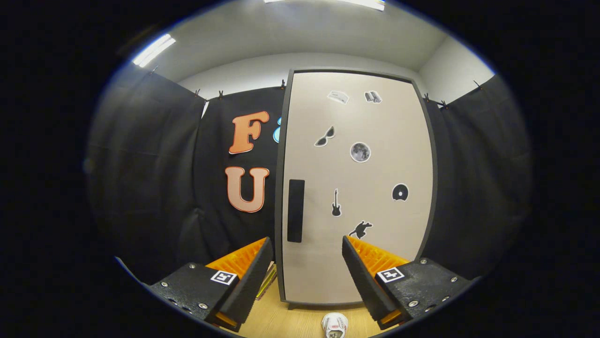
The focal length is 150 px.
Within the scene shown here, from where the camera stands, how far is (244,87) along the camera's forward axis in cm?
100.9

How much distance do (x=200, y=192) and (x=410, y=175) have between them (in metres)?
1.105

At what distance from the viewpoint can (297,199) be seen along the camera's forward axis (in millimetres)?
292

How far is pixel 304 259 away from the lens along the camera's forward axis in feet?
0.965

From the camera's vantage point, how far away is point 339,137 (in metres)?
0.299

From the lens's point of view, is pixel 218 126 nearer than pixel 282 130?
No

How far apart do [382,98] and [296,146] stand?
24.7cm

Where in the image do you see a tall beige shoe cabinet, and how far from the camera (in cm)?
(356, 188), 28.8 cm

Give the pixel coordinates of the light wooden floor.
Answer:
(286,319)

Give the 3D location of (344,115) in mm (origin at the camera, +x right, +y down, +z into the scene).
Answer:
(86, -148, 301)

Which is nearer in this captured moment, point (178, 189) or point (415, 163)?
point (415, 163)

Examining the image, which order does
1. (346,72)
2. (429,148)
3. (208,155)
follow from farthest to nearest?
(208,155) > (346,72) > (429,148)

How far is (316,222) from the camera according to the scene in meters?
0.294

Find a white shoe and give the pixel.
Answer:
[334,325]

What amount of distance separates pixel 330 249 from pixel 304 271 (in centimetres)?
9.4

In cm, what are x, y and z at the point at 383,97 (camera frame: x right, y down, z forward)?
(19.1, -21.5, 28.9)

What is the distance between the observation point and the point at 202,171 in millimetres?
886

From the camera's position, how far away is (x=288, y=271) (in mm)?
298

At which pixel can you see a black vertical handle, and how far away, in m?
(296, 210), 0.289 m

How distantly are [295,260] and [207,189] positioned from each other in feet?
2.805

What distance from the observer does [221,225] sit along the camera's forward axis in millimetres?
861
